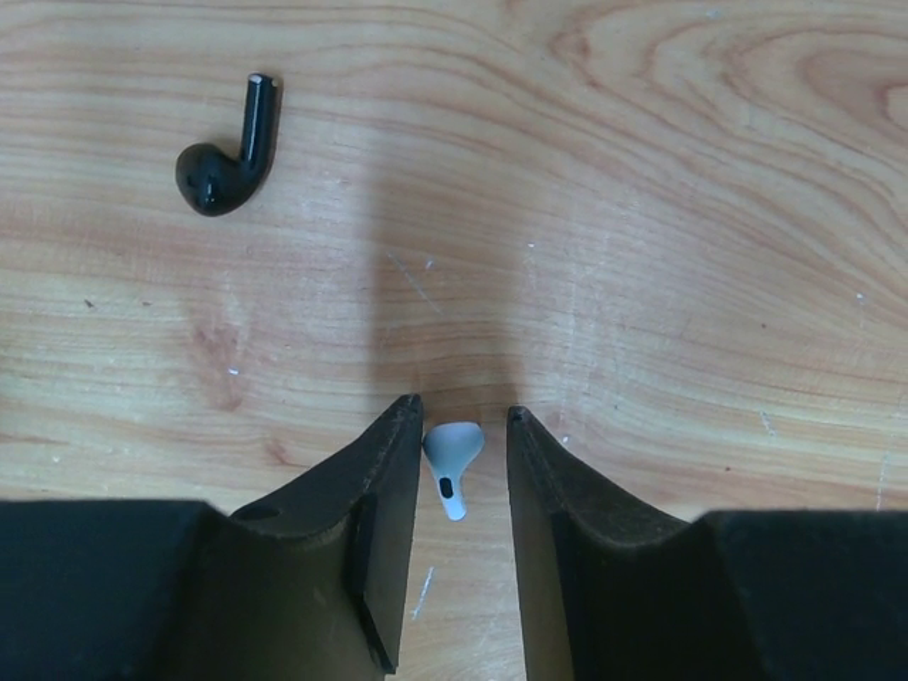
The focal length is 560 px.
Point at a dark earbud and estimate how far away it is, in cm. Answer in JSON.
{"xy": [216, 183], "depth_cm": 11.8}
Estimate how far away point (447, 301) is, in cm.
14.1
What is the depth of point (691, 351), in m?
0.15
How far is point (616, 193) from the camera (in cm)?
13.2
